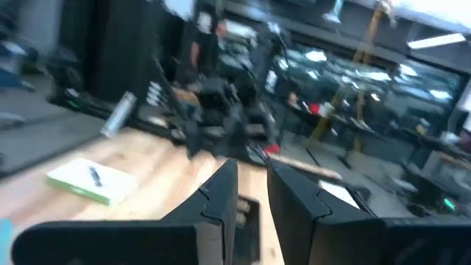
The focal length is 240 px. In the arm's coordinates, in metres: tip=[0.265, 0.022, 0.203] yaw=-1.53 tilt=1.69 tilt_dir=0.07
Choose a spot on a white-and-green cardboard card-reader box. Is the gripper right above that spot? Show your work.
White-and-green cardboard card-reader box: pixel (84, 177)
Where the gripper would land: below the image
Offset right in the image ≈ -0.231 m
Offset up in the image ≈ 0.283 m
Image right, in the arm's axes = (cos(yaw), sin(yaw)) = (cos(-1.53), sin(-1.53)) = (0.041, -0.999)
Image up, in the arm's axes = (-sin(yaw), cos(yaw)) = (0.999, 0.041)
Move = offset right * image right + offset up * image up = -0.231 * (0.041, -0.999) + 0.283 * (0.999, 0.041) = (0.273, 0.242) m
New position = tip + move = (0.265, 0.022) + (0.273, 0.242) = (0.538, 0.264) m
Distance to move = sqrt(0.273^2 + 0.242^2) = 0.365 m
Lined up (within 0.02 m)? 0.365 >= 0.02, so no
